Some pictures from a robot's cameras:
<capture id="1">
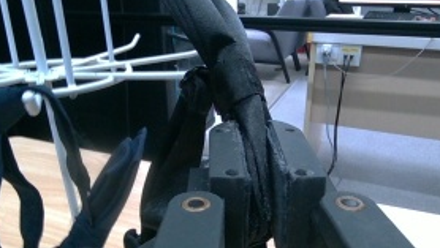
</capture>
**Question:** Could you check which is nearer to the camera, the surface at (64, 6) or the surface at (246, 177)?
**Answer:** The surface at (246, 177) is nearer the lens.

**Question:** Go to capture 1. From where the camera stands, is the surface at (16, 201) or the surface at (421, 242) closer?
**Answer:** The surface at (421, 242), it seems.

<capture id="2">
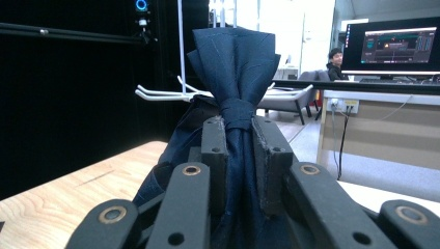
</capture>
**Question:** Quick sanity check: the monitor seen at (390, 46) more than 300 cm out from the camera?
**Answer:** No.

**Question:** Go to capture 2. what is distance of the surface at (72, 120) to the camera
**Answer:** About 117.2 cm.

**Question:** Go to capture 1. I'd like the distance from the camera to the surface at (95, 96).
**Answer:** 146.2 cm.

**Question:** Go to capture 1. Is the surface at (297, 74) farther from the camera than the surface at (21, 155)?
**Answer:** Yes.

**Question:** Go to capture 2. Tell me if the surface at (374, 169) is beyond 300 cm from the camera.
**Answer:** No.

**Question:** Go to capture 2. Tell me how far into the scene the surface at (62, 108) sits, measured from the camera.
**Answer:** About 111.8 cm.

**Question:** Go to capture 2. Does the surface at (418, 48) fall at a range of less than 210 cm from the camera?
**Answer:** Yes.

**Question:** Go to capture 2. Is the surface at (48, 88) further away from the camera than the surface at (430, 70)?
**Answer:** No.

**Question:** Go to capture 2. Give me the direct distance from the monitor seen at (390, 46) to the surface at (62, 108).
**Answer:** approx 197.6 cm

